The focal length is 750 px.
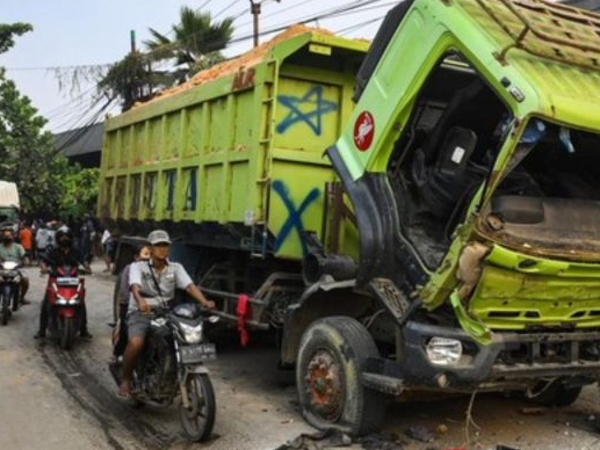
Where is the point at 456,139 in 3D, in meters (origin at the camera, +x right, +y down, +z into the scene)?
(1.13, -0.62, 5.41)

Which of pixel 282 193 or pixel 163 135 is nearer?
pixel 282 193

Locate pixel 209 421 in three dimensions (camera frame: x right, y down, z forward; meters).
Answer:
(-0.63, 1.37, 5.24)

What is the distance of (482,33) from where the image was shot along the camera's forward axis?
477 centimetres

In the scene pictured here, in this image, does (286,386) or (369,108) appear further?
(286,386)

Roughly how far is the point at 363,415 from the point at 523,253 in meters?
1.66

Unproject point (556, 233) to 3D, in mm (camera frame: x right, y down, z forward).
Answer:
(1686, 57, 4924)

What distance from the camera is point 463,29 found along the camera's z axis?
484 centimetres

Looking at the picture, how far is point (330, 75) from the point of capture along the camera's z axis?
7.49m

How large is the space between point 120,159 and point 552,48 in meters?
7.93

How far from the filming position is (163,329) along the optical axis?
19.1 ft

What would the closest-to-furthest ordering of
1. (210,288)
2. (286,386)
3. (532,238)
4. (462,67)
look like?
(532,238) < (462,67) < (286,386) < (210,288)

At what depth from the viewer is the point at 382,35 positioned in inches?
229

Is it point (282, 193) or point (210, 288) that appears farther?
point (210, 288)

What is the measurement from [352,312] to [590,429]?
2.03m

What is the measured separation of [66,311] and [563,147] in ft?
20.2

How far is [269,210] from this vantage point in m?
7.13

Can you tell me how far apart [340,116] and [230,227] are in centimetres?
161

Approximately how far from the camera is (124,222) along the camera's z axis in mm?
11253

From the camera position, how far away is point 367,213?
219 inches

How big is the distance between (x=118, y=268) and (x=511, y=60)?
7.74m

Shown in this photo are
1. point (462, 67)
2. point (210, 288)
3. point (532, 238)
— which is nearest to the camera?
point (532, 238)

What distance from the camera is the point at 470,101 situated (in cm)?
545
